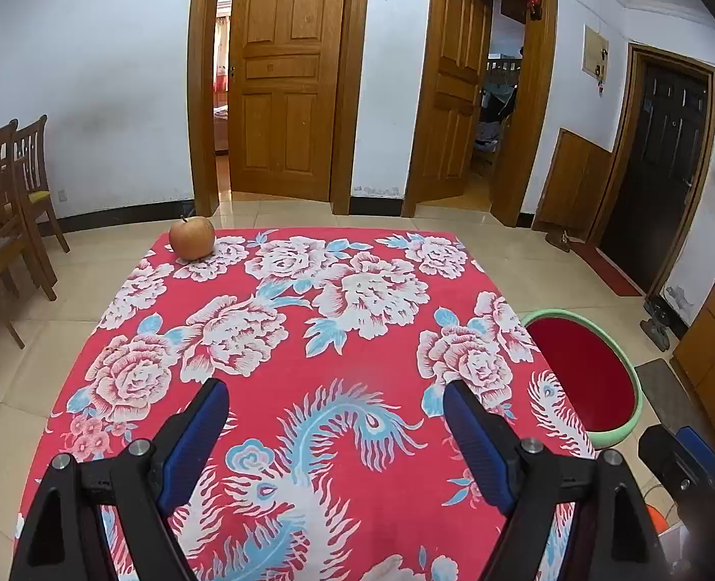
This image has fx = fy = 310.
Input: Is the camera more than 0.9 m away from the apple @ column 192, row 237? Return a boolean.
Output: false
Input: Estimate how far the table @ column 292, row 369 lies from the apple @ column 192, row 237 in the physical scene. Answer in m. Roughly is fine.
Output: approximately 0.25 m
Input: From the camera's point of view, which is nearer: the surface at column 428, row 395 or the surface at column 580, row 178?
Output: the surface at column 428, row 395
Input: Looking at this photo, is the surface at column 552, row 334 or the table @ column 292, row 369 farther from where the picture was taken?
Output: the surface at column 552, row 334
